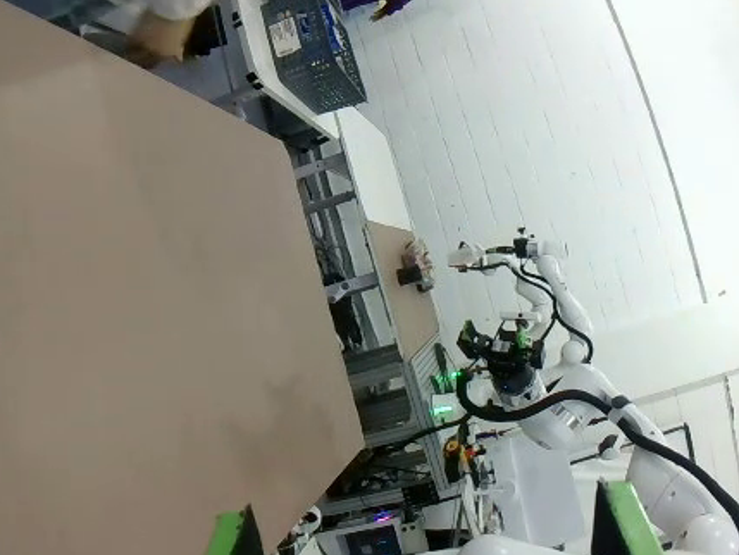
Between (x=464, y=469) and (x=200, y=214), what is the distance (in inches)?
97.73

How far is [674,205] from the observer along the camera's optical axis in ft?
12.096

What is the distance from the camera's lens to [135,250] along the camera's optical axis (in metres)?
0.601

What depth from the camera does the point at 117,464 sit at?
1.568ft

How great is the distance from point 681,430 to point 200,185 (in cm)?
383.4

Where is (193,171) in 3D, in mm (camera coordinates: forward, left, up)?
(784, 229, 140)

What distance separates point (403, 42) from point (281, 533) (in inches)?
162.13

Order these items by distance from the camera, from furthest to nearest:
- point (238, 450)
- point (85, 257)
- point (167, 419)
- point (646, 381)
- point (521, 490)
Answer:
point (646, 381), point (521, 490), point (238, 450), point (167, 419), point (85, 257)

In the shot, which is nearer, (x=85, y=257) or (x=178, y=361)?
(x=85, y=257)

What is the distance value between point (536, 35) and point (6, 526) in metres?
4.306

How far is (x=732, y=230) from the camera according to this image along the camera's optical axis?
11.658 ft

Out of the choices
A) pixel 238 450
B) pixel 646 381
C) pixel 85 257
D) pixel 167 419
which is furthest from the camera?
pixel 646 381

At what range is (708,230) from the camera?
3612 mm

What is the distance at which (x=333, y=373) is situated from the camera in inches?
43.28

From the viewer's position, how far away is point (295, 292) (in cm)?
103.0

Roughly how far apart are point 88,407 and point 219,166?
1.577ft

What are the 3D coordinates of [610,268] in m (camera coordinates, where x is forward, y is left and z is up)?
(3.844, -1.564, 0.081)

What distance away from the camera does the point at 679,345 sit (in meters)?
3.692

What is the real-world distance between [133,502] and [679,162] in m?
3.999

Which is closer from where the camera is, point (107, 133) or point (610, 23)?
point (107, 133)

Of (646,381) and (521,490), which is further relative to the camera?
(646,381)

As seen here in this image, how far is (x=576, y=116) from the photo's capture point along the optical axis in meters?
3.905

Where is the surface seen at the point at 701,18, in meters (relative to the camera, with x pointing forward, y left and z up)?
(3.584, -2.211, 1.824)
